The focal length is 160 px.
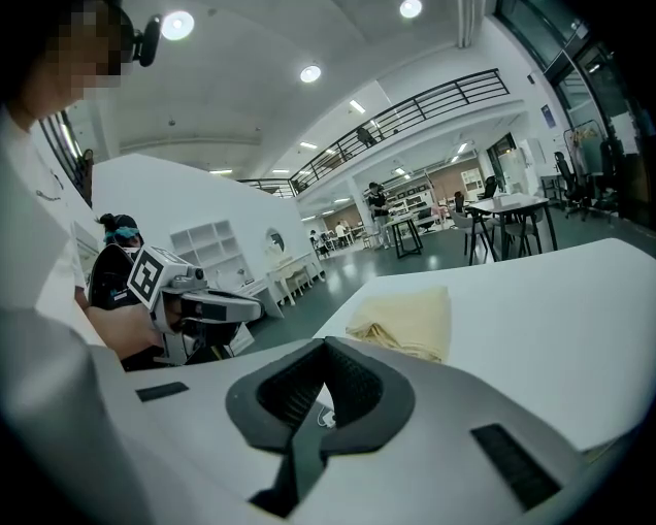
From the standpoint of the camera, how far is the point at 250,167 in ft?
22.55

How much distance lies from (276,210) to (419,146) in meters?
4.27

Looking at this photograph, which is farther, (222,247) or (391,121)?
(391,121)

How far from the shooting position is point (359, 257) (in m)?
4.52

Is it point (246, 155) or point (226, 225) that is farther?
point (246, 155)

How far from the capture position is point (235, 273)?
2.39 metres

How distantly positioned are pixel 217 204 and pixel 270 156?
5808mm

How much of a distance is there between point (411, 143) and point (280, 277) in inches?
182.49

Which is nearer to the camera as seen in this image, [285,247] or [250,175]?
[285,247]

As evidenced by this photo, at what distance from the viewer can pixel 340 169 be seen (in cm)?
454.7

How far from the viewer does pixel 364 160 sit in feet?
13.48

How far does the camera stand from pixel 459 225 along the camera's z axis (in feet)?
5.32

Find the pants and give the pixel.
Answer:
(413, 318)

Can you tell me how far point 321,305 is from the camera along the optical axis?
2460 mm

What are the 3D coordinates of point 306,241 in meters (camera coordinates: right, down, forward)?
(-0.566, -0.553, 4.120)

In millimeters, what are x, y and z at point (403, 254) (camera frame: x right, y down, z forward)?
(1579, -169, 3067)

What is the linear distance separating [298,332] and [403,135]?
5.03m

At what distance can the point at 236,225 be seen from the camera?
2583mm
